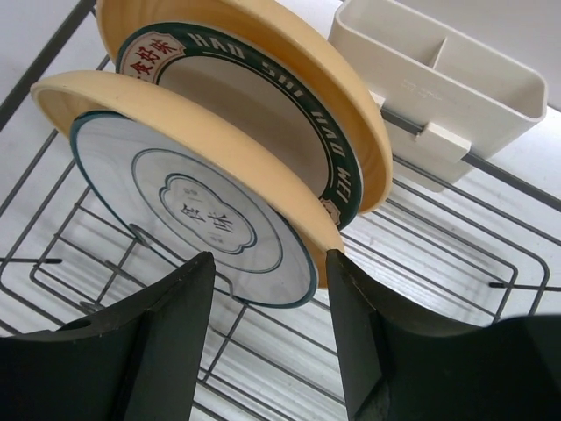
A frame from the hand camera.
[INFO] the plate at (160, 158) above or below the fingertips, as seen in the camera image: above
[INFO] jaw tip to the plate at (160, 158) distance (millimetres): 94
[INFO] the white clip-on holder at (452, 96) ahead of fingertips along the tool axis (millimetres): 92
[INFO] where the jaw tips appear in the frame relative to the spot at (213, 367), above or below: above
